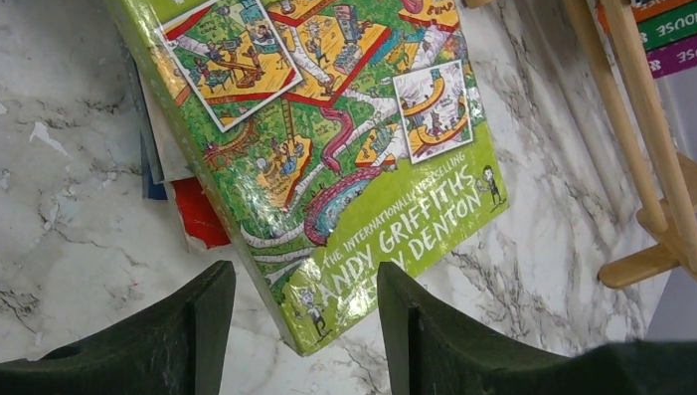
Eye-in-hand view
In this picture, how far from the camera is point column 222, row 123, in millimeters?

Looks like 147 mm.

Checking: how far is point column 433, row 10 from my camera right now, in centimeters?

Approximately 19.2 cm.

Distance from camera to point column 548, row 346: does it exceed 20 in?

No

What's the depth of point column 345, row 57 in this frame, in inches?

It's roughly 6.8 in from the lens.

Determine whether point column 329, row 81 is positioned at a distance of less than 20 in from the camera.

Yes

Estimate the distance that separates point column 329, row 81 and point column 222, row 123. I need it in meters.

Approximately 0.047 m.

